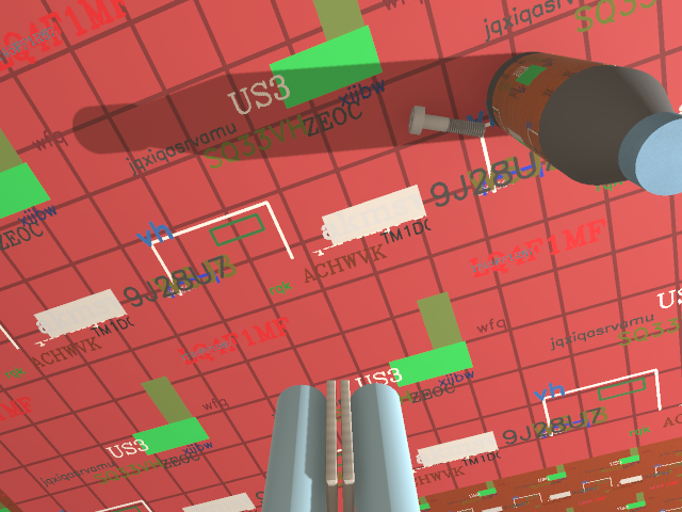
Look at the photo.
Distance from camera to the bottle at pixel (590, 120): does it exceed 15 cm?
yes
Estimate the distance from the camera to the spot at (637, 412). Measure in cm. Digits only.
46.4
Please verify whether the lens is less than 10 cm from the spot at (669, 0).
no
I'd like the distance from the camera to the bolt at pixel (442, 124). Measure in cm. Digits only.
33.1
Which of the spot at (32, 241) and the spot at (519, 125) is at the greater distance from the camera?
spot at (32, 241)
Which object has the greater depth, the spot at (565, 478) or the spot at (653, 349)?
spot at (565, 478)
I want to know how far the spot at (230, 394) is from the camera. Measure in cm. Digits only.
45.9
